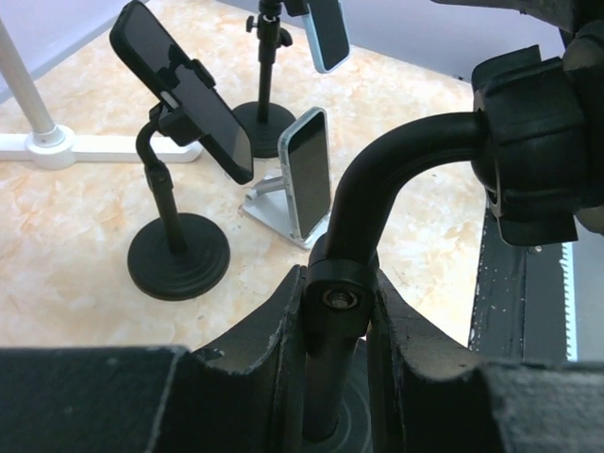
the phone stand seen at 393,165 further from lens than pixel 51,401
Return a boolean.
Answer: True
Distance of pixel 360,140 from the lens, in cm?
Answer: Looks like 63.9 cm.
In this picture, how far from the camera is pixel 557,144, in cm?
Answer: It's roughly 7.3 cm from the lens.
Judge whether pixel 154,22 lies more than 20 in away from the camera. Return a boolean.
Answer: False
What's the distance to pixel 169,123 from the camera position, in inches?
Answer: 11.9 in.
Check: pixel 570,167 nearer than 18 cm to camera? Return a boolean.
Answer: True
